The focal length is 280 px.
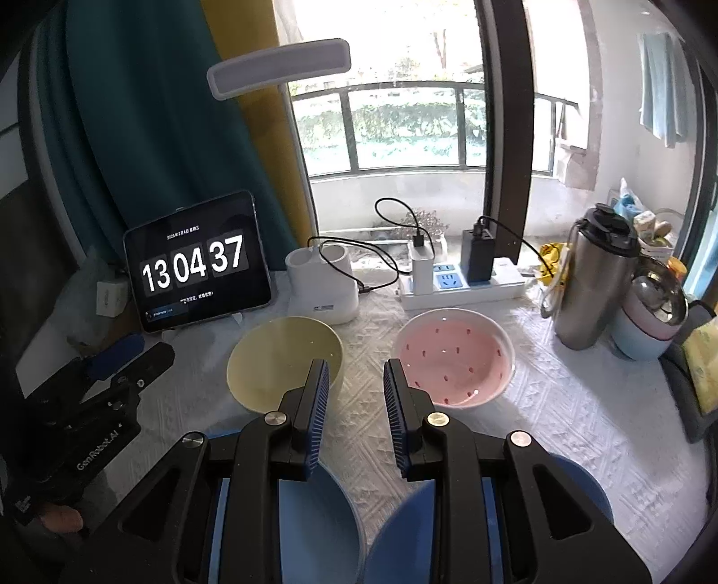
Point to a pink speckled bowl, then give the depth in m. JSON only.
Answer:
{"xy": [453, 355], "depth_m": 0.294}

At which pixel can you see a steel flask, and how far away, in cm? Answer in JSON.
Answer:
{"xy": [593, 283], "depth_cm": 21.3}

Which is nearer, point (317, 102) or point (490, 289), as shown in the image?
point (490, 289)

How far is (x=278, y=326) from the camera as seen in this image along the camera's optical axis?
11.52 inches

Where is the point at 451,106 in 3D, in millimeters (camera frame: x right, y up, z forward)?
(616, 1201, 1403)

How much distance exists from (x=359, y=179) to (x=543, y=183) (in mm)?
1288

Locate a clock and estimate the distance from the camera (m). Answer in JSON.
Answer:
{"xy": [198, 265], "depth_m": 0.370}

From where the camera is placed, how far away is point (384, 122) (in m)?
1.544

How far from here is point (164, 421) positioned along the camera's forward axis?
259mm

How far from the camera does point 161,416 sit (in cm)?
26.5

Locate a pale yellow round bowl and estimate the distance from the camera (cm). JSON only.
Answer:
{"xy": [278, 360], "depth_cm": 30.0}

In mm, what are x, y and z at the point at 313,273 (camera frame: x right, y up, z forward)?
(-57, 28, 371)

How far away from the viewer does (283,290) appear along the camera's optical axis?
0.436 meters

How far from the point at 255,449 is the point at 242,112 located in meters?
0.364

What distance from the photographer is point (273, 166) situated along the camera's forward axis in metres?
0.337

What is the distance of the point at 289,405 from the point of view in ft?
0.285

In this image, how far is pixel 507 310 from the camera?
34.3 cm

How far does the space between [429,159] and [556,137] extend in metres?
1.070

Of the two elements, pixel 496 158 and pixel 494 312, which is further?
pixel 496 158

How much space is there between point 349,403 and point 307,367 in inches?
2.61

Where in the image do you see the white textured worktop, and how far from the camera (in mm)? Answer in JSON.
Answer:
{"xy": [561, 404], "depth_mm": 220}

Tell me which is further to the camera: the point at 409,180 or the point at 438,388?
the point at 409,180
